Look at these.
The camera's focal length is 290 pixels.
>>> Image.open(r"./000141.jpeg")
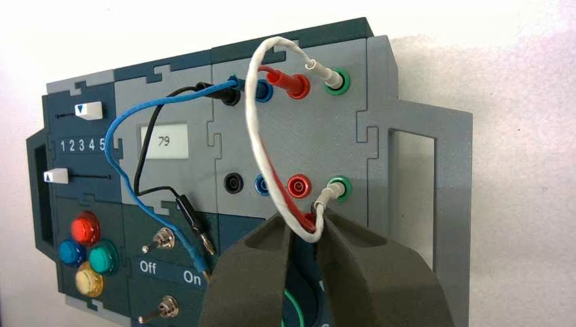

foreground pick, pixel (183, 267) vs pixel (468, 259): pixel (468, 259)
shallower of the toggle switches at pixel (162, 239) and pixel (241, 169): pixel (241, 169)
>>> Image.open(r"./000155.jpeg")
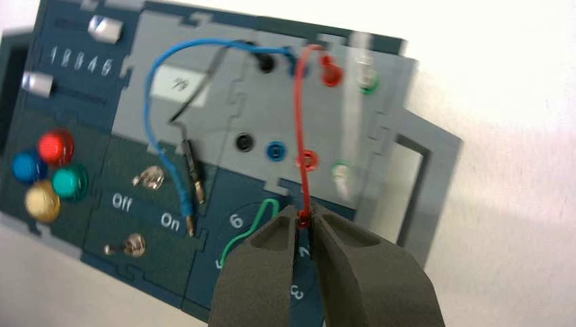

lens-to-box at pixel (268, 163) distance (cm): 20
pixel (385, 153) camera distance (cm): 18
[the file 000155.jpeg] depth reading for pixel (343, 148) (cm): 18
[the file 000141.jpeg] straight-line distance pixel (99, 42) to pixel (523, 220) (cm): 48
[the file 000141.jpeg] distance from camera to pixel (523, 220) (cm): 19
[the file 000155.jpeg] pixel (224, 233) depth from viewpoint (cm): 20
